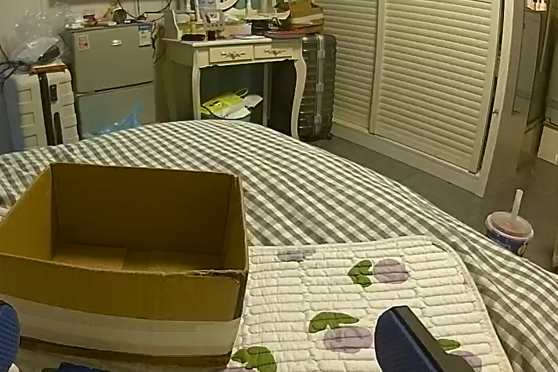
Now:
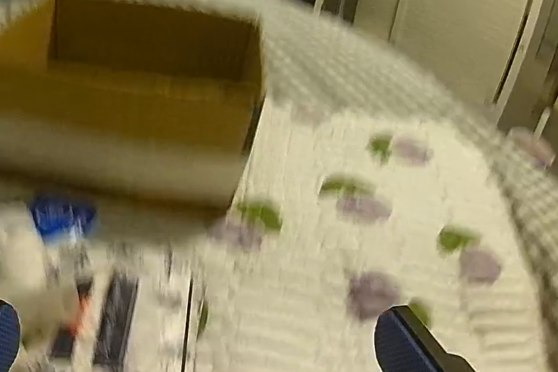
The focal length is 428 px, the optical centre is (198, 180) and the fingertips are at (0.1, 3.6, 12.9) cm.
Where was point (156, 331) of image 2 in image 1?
out of view
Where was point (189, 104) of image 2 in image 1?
[184, 279]
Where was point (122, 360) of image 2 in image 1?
out of view
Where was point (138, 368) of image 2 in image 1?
out of view
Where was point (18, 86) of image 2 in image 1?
[32, 274]
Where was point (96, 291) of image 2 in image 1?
out of view
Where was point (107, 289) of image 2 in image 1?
out of view
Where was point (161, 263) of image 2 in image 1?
out of view
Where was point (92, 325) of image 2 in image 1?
out of view
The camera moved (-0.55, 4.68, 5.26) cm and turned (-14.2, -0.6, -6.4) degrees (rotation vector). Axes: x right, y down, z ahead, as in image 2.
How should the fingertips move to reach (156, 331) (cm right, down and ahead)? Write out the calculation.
Same point in image 1: out of view, so can't triangulate
Depth ≈ 19.2 cm
Right of the camera ≈ -2.0 cm
Down from the camera ≈ 7.1 cm
Offset = (right, down, depth) - fingertips = (-2.0, 7.1, 19.2) - (0.1, 3.6, 12.9) = (-2.1, 3.5, 6.3) cm
Between the fingers? no
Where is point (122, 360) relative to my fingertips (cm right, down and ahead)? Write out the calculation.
Same point in image 1: out of view, so can't triangulate
Depth ≈ 17.7 cm
Right of the camera ≈ -3.4 cm
Down from the camera ≈ 8.0 cm
Offset = (right, down, depth) - fingertips = (-3.4, 8.0, 17.7) - (0.1, 3.6, 12.9) = (-3.5, 4.4, 4.8) cm
Between the fingers? no
